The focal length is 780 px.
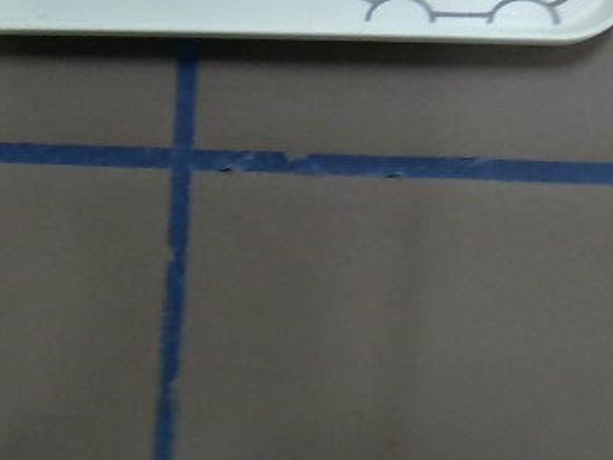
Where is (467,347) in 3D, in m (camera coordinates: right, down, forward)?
(0.070, 0.051, 0.342)

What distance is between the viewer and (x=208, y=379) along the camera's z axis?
13.84 inches

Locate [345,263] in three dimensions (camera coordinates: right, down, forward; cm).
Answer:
(1.7, 1.5, 35.1)

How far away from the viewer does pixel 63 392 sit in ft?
1.172

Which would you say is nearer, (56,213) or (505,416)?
(505,416)

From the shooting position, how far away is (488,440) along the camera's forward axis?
337mm

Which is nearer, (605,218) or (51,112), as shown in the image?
(605,218)

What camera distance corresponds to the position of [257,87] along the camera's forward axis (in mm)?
363

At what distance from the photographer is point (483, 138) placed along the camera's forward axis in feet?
1.149

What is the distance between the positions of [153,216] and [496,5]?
0.599 feet

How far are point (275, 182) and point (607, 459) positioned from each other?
18.6cm

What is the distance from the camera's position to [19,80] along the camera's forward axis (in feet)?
1.230

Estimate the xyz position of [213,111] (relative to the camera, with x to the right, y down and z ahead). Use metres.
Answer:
(-0.043, -0.055, 0.364)

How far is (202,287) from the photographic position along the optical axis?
1.168ft

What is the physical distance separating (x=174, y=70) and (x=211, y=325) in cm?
12.0

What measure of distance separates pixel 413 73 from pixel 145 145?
0.419 feet

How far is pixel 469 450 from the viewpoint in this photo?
337 mm

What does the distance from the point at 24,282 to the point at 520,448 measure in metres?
0.235

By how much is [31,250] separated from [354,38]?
0.583ft

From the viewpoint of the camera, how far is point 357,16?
0.360 metres

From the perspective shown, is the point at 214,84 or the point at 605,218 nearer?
the point at 605,218
